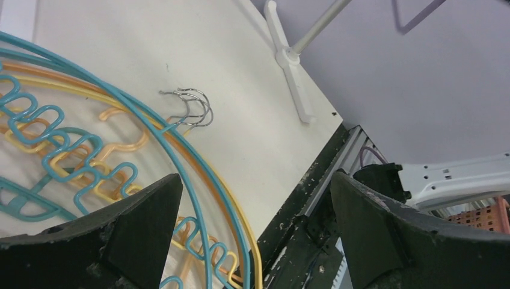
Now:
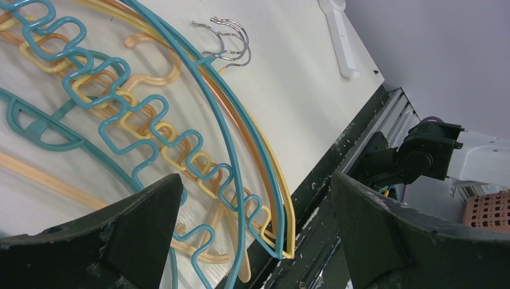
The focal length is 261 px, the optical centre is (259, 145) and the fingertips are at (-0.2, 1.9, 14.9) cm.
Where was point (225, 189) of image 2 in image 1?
[193, 240]
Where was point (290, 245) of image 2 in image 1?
[258, 287]
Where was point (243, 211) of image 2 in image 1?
[209, 259]
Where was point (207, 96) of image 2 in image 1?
[171, 158]
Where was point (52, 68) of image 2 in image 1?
[33, 149]
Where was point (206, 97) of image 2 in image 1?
[171, 159]
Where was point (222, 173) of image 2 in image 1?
[190, 225]
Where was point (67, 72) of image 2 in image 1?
[46, 152]
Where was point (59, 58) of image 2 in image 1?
[39, 141]
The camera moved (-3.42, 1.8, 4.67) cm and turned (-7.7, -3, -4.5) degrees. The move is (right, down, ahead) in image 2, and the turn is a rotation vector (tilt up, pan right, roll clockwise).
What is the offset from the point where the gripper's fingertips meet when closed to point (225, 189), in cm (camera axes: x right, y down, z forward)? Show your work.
Match in image 1: (193, 240)
Lens distortion: small
Without the rotation = (193, 240) rotated by (7.7, 3, 4.5) degrees = (204, 196)
Disparity in x = 204 - 225 = -21 px
Pixels from centre = 204 - 259 = -55 px
Depth = (focal length · move right - pixels from centre · move ahead) / disparity = (261 · (-3.42) - (-55) · 4.67) / (-21) = (-892.62 - (-256.85)) / (-21) = -635.77 / (-21) = 30.3 cm
Right of the camera = (x - centre x) · depth / focal length = (225 - 259) · 30.3 / 261 = -3.9 cm
Down from the camera = (y - centre y) · depth / focal length = (189 - 145) · 30.3 / 261 = 5.1 cm
From the fingertips = (right, down, depth) - fingertips = (-3.9, 5.1, 30.3) - (-0.2, 1.9, 14.9) = (-3.7, 3.2, 15.4) cm
Between the fingers? no
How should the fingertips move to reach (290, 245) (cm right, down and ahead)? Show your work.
Match in image 1: (258, 287)
Lens distortion: small
Without the rotation = (258, 287) rotated by (7.7, 3, 4.5) degrees = (262, 244)
Disparity in x = 262 - 290 = -28 px
Pixels from centre = 262 - 259 = 3 px
Depth = (focal length · move right - pixels from centre · move ahead) / disparity = (261 · (-3.42) - 3 · 4.67) / (-28) = (-892.62 - 14.01) / (-28) = -906.63 / (-28) = 32.4 cm
Right of the camera = (x - centre x) · depth / focal length = (290 - 259) · 32.4 / 261 = 3.8 cm
Down from the camera = (y - centre y) · depth / focal length = (245 - 145) · 32.4 / 261 = 12.4 cm
From the fingertips = (right, down, depth) - fingertips = (3.8, 12.4, 32.4) - (-0.2, 1.9, 14.9) = (4.0, 10.5, 17.5) cm
Between the fingers? no
